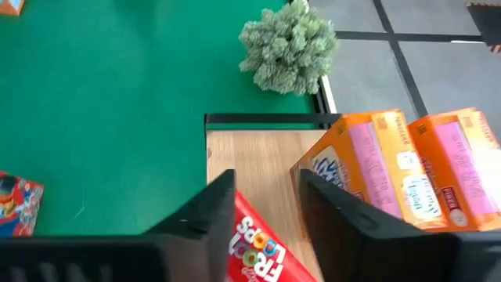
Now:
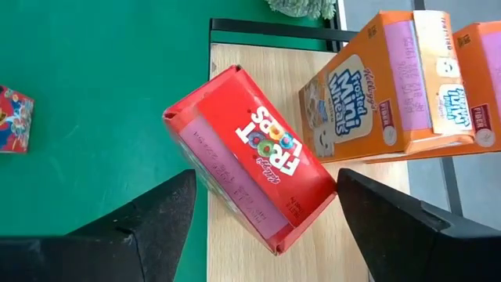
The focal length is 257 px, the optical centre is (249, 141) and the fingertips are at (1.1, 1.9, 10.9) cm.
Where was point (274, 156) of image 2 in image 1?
[258, 264]
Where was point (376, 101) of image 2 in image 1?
[352, 190]
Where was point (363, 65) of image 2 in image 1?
[338, 156]
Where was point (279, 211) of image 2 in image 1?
out of view
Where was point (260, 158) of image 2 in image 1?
[245, 268]
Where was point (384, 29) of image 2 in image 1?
[349, 130]
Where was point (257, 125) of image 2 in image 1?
[242, 236]
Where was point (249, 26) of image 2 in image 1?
[240, 117]
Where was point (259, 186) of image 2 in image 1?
out of view
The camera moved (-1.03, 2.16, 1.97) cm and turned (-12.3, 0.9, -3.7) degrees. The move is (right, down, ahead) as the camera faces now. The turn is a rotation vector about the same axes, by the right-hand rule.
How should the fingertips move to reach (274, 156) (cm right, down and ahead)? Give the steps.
Same point in image 1: (258, 264)
Lens distortion: small
Without the rotation = (258, 264) rotated by (12.3, -0.9, 3.7) degrees = (248, 202)
Disparity in y = 202 - 156 = 46 px
Pixels from centre = 202 - 141 = 61 px
Depth = (focal length * move down - pixels from centre * move ahead) / disparity = (257 * 2.16 - 61 * 1.97) / 46 = (555.12 - 120.17) / 46 = 434.95 / 46 = 9.5 cm
Right of the camera = (x - centre x) * depth / focal length = (274 - 249) * 9.5 / 257 = 0.9 cm
Down from the camera = (y - centre y) * depth / focal length = (156 - 141) * 9.5 / 257 = 0.6 cm
Offset = (right, down, depth) - fingertips = (0.9, 0.6, 9.5) - (1.1, 1.9, 10.9) = (-0.2, -1.3, -1.4) cm
Between the fingers? maybe
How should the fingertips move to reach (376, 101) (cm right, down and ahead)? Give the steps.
Same point in image 1: (352, 190)
Lens distortion: small
Without the rotation = (352, 190) rotated by (12.3, -0.9, 3.7) degrees = (344, 140)
Disparity in y = 140 - 101 = 39 px
Pixels from centre = 140 - 141 = -1 px
Depth = (focal length * move down - pixels from centre * move ahead) / disparity = (257 * 2.16 - (-1) * 1.97) / 39 = (555.12 - (-1.97)) / 39 = 557.09 / 39 = 14.3 cm
Right of the camera = (x - centre x) * depth / focal length = (376 - 249) * 14.3 / 257 = 7.1 cm
Down from the camera = (y - centre y) * depth / focal length = (101 - 141) * 14.3 / 257 = -2.2 cm
Offset = (right, down, depth) - fingertips = (7.1, -2.2, 14.3) - (1.1, 1.9, 10.9) = (6.0, -4.1, 3.4) cm
Between the fingers? no
